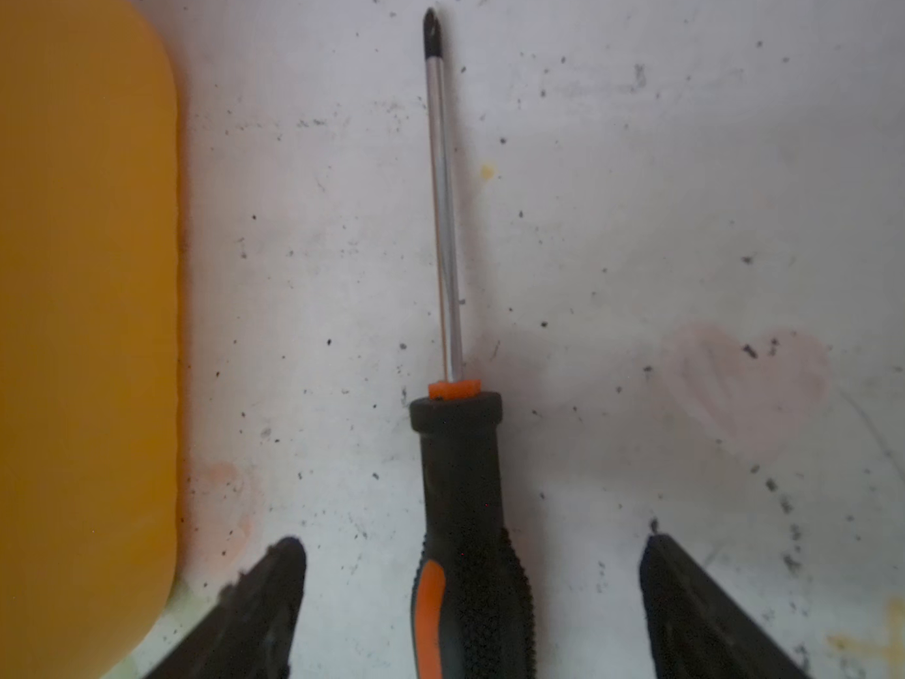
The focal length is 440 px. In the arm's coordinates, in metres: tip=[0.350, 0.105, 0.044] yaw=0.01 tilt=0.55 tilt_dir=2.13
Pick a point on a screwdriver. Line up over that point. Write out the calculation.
Screwdriver: at (470, 590)
Going straight down, the gripper lands at: (488, 521)
Gap right in the image ≈ -0.003 m
Gap up in the image ≈ -0.014 m
Image right, in the arm's axes = (cos(yaw), sin(yaw)) = (cos(0.01), sin(0.01)) = (1.000, 0.010)
Image up, in the arm's axes = (-sin(yaw), cos(yaw)) = (-0.010, 1.000)
Move = gap right * image right + gap up * image up = -0.003 * (1.000, 0.010) + (-0.014) * (-0.010, 1.000) = (-0.003, -0.014) m
Goal = tip + move = (0.350, 0.105) + (-0.003, -0.014) = (0.347, 0.091) m
Length of the move = sqrt((-0.003)^2 + (-0.014)^2) = 0.014 m
Already lined up (within 0.02 m)? 0.014 < 0.02, so yes
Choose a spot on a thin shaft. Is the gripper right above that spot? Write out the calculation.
Thin shaft: at (444, 215)
Going straight down, the gripper lands at: (488, 521)
Gap right in the image ≈ -0.017 m
Gap up in the image ≈ 0.074 m
Image right, in the arm's axes = (cos(yaw), sin(yaw)) = (cos(0.01), sin(0.01)) = (1.000, 0.010)
Image up, in the arm's axes = (-sin(yaw), cos(yaw)) = (-0.010, 1.000)
Move = gap right * image right + gap up * image up = -0.017 * (1.000, 0.010) + 0.074 * (-0.010, 1.000) = (-0.018, 0.074) m
Goal = tip + move = (0.350, 0.105) + (-0.018, 0.074) = (0.332, 0.179) m
Length of the move = sqrt((-0.018)^2 + 0.074^2) = 0.076 m
Lined up (within 0.02 m)? 0.076 >= 0.02, so no
